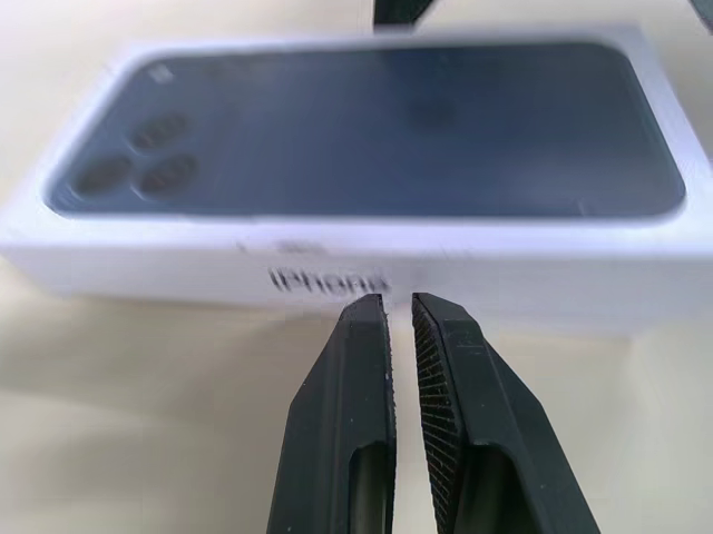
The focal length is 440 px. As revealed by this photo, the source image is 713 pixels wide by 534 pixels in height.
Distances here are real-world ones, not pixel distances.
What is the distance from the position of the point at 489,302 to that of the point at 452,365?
41 millimetres

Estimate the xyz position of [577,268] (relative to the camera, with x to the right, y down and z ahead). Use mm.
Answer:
(48, 0, 95)

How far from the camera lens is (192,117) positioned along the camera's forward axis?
12.8cm

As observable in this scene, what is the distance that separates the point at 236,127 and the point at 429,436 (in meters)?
0.095

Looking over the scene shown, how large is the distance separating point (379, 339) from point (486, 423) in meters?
0.022

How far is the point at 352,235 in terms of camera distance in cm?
9.7

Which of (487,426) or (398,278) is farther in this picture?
(398,278)

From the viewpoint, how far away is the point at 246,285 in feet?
0.364

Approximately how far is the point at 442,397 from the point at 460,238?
0.039m

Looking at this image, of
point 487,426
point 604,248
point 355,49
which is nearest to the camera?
point 487,426

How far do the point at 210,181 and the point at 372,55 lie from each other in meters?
0.067

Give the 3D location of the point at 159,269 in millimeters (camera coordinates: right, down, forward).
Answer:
(-50, 0, 112)

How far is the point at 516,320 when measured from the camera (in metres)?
0.113

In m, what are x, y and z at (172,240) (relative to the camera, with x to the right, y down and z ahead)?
(-0.044, -0.007, 0.105)

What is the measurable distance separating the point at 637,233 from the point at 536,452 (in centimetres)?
6.0

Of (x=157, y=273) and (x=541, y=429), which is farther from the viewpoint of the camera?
(x=157, y=273)

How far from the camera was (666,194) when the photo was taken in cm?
9.8

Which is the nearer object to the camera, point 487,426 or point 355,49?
point 487,426

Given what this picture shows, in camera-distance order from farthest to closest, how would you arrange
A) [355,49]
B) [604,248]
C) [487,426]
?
[355,49] > [604,248] > [487,426]

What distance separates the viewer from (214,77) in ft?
0.457

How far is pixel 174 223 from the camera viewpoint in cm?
10.7

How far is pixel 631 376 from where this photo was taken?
4.32 inches

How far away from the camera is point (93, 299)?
130 millimetres
